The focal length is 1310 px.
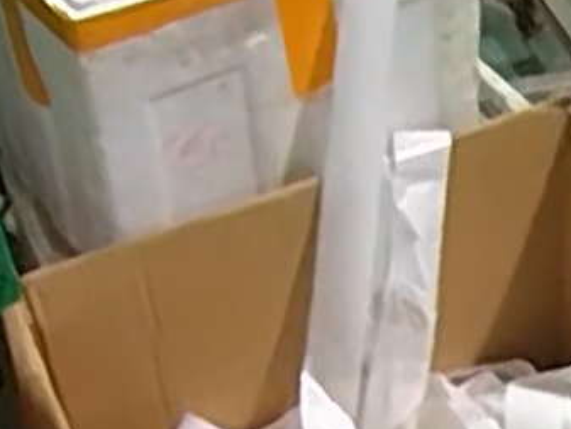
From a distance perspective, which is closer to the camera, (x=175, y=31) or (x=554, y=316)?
(x=175, y=31)

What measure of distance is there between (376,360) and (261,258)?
0.500 ft

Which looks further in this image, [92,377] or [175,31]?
[92,377]

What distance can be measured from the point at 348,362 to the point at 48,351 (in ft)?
0.936

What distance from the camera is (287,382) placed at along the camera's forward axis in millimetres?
1342

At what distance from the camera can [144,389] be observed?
4.233ft

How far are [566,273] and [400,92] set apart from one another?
10.47 inches

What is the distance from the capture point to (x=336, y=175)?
4.016 ft

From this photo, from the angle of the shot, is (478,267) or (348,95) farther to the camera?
(478,267)

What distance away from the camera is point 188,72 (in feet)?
3.827

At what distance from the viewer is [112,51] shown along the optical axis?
3.678 ft

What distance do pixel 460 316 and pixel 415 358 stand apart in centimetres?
16.8

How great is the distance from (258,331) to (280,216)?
129 mm

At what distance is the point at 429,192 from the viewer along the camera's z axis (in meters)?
1.268

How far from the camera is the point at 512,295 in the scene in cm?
138.8

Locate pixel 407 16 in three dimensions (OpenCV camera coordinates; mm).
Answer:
(118, -192, 1257)

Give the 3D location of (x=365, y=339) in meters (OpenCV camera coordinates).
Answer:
(0.078, 0.122, 1.278)

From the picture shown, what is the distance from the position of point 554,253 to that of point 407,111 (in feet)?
0.718

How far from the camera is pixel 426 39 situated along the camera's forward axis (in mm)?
1277

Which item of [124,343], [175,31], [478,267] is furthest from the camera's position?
[478,267]

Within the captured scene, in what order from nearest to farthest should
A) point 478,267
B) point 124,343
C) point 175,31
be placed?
1. point 175,31
2. point 124,343
3. point 478,267

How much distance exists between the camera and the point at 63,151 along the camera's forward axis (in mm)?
1286

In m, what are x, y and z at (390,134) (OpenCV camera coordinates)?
(0.103, -0.078, 1.284)
